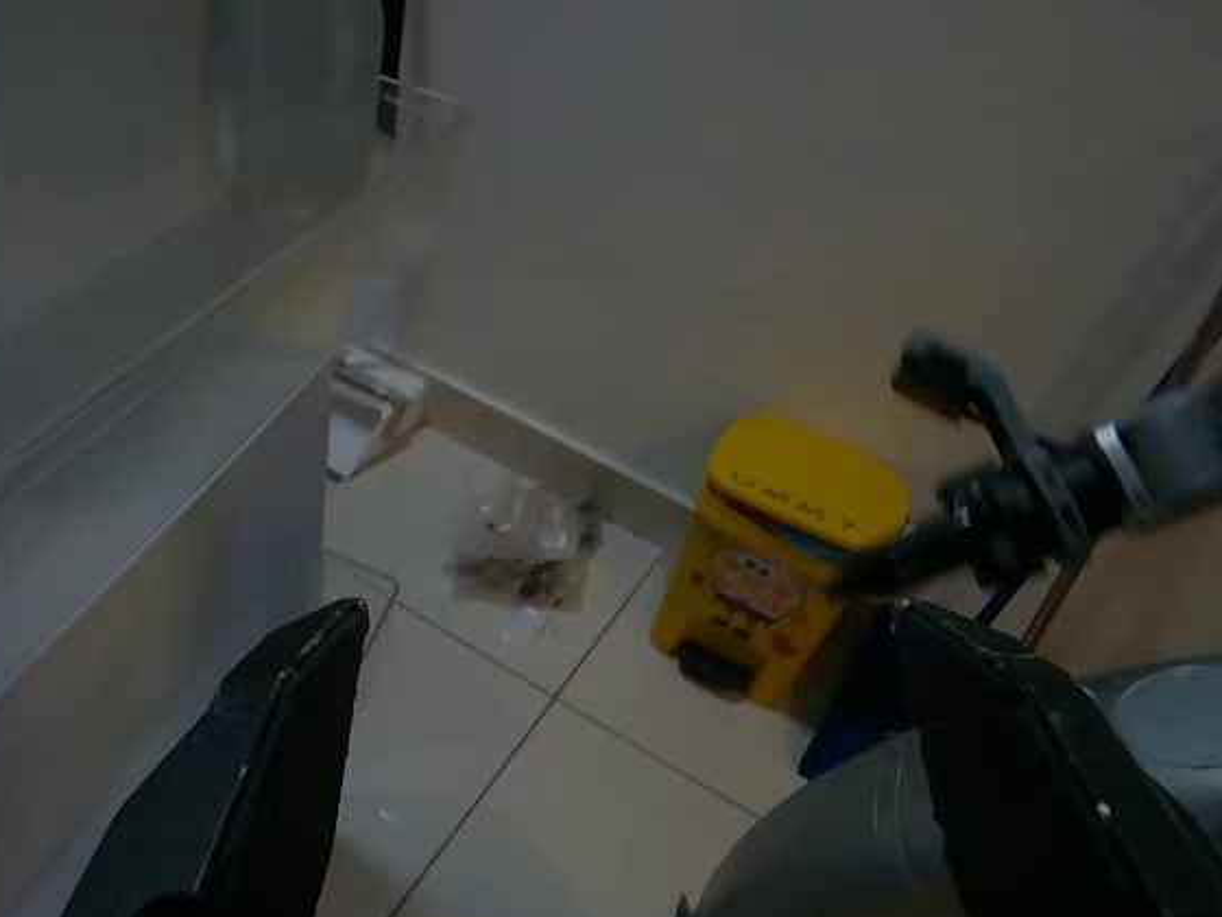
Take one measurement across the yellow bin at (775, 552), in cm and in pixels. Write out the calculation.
True size ≈ 33.9 cm
Edge pixels: (710, 684), (832, 440)
Size in pixels = √((832 − 710)² + (684 − 440)²) = 273 px
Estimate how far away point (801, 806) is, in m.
0.401
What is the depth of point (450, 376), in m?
1.304
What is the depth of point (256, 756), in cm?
7.6
